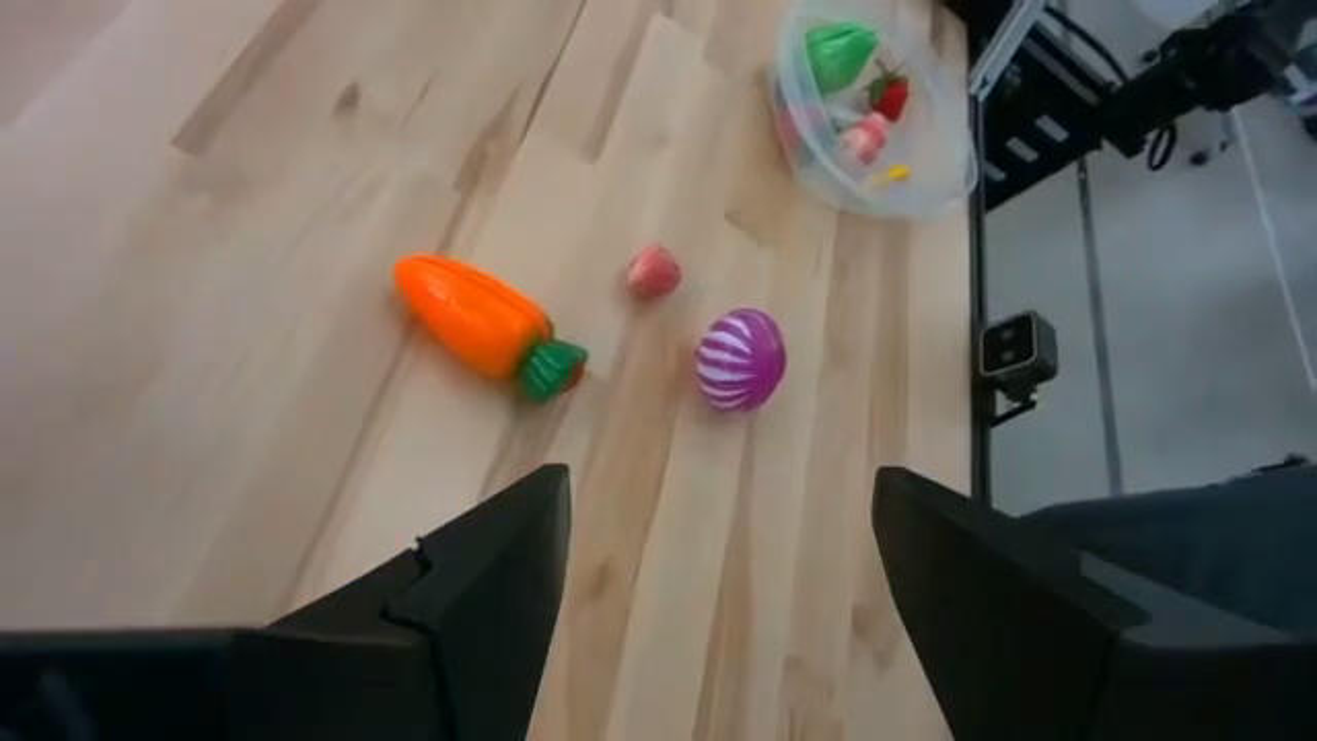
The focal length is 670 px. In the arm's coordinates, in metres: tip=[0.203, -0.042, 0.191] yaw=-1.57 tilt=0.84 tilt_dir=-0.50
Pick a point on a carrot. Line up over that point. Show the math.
Carrot: pixel (478, 326)
Going straight down, the gripper lands at: (448, 580)
Gap right in the picture ≈ -0.006 m (measured parallel to the ground, though from here the point appears right of the landing spot)
Gap up in the picture ≈ 0.108 m
Picture right, in the arm's axes = (cos(yaw), sin(yaw)) = (cos(-1.57), sin(-1.57)) = (0.001, -1.000)
Picture up, in the arm's axes = (-sin(yaw), cos(yaw)) = (1.000, 0.001)
Move = gap right × picture right + gap up × picture up = -0.006 × (0.001, -1.000) + 0.108 × (1.000, 0.001) = (0.108, 0.006) m
New position = tip + move = (0.203, -0.042) + (0.108, 0.006) = (0.311, -0.036) m
Distance to move = √(0.108² + 0.006²) = 0.108 m
Lined up already (within 0.02 m)? 0.108 ≥ 0.02, so no
